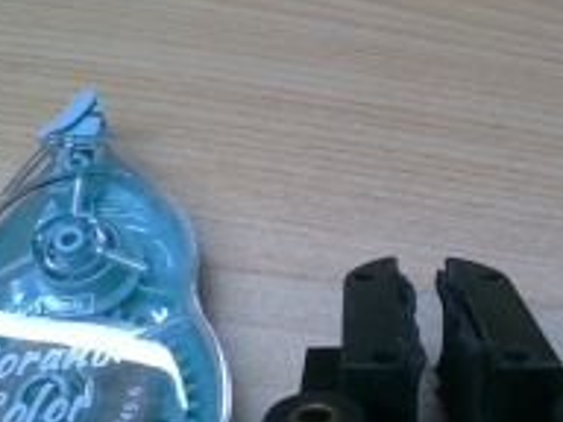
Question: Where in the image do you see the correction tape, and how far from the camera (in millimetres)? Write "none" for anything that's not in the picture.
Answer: (x=60, y=400), 97 mm

